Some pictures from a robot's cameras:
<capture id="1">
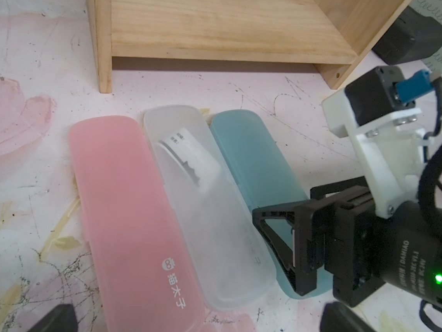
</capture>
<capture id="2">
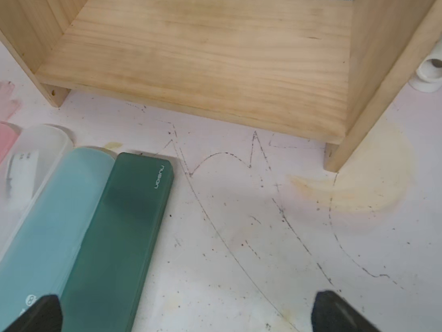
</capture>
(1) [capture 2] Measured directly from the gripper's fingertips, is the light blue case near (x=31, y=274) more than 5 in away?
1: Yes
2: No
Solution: 1: Yes
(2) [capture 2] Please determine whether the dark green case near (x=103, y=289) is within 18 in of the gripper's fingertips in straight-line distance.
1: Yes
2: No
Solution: 1: Yes
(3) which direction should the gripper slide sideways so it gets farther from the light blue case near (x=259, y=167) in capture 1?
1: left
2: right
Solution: 1: left
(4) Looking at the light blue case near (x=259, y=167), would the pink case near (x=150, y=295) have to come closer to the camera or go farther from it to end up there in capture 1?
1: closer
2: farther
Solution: 2: farther
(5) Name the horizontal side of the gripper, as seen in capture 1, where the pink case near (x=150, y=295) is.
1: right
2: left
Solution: 2: left
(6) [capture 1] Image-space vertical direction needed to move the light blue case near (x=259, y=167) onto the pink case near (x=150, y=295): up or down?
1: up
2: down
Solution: 2: down
